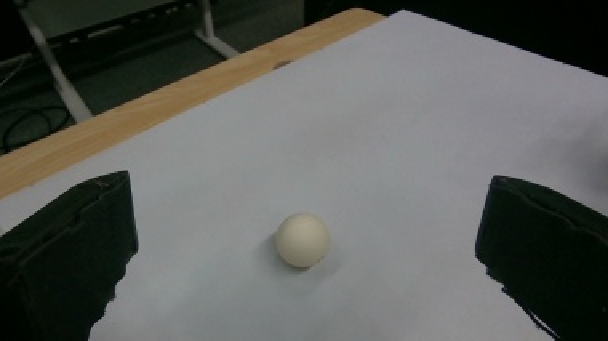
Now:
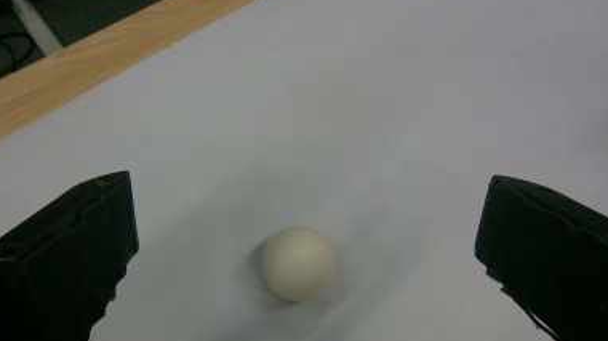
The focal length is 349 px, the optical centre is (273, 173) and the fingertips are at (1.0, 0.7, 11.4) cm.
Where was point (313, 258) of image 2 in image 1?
[309, 230]
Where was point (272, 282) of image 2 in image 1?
[281, 251]
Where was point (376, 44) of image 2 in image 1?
[364, 100]
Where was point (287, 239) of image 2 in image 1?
[290, 220]
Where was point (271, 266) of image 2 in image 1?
[279, 237]
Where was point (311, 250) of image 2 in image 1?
[308, 225]
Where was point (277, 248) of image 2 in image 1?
[283, 227]
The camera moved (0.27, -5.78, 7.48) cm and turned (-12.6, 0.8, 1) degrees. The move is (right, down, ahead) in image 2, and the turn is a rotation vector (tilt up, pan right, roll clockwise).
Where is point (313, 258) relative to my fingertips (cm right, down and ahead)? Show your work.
Match in image 1: (309, 230)
Lens distortion: small
Corrected for the turn = (309, 230) rotated by (12.6, -0.8, -1) degrees = (304, 152)
Shift in y = 152 - 258 = -106 px
Pixels from centre = 152 - 173 = -21 px
Depth = (focal length × move down - pixels from centre × move ahead) / shift = (349 × (-5.78) - (-21) × 7.48) / (-106) = (-2017.22 - (-157.08)) / (-106) = -1860.14 / (-106) = 17.5 cm
Right of the camera = (x - centre x) × depth / focal length = (313 - 273) × 17.5 / 349 = 2.0 cm
Down from the camera = (y - centre y) × depth / focal length = (258 - 173) × 17.5 / 349 = 4.3 cm
Offset = (right, down, depth) - fingertips = (2.0, 4.3, 17.5) - (1.0, 0.7, 11.4) = (1.0, 3.6, 6.1) cm
Is that point where the fingertips would close? no
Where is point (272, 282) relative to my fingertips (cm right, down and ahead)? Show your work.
Match in image 1: (281, 251)
Lens distortion: small
Corrected for the turn = (281, 251) rotated by (12.6, -0.8, -1) degrees = (277, 173)
Shift in y = 173 - 282 = -109 px
Pixels from centre = 173 - 173 = 0 px
Depth = (focal length × move down - pixels from centre × move ahead) / shift = (349 × (-5.78) - 0 × 7.48) / (-109) = (-2017.22 - 0) / (-109) = -2017.22 / (-109) = 18.5 cm
Right of the camera = (x - centre x) × depth / focal length = (272 - 273) × 18.5 / 349 = -0.1 cm
Down from the camera = (y - centre y) × depth / focal length = (282 - 173) × 18.5 / 349 = 5.8 cm
Offset = (right, down, depth) - fingertips = (-0.1, 5.8, 18.5) - (1.0, 0.7, 11.4) = (-1.1, 5.1, 7.1) cm
Is that point where the fingertips would close? no
